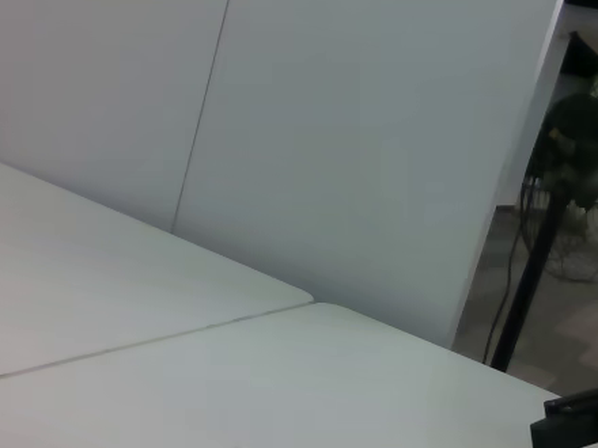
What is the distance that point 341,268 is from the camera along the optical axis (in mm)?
958

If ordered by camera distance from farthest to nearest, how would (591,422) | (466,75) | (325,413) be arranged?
1. (466,75)
2. (325,413)
3. (591,422)

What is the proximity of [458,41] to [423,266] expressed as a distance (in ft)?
0.816

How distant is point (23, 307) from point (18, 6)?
0.631 meters

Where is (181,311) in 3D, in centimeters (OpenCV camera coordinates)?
(-10.5, 7.8, 73.5)

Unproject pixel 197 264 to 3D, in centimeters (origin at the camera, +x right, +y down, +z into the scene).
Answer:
(-11.2, 4.4, 91.1)

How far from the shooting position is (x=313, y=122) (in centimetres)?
97.2

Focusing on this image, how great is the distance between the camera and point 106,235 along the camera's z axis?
92.6 centimetres

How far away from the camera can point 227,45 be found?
1019mm

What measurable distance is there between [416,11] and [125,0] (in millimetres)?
392

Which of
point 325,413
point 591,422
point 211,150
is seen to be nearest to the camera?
point 591,422

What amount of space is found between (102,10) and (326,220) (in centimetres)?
42.1

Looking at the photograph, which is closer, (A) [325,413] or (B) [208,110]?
(A) [325,413]

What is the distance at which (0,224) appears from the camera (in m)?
0.856

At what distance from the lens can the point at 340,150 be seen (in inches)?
37.73

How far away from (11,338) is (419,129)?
0.510 meters

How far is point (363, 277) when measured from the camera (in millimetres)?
947

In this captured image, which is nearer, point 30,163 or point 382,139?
point 382,139

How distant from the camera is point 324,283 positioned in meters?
0.966

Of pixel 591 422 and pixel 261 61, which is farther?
pixel 261 61

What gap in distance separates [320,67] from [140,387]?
521 millimetres

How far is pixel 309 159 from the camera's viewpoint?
97.5 centimetres

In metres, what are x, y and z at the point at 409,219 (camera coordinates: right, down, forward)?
(0.123, -0.005, 0.925)
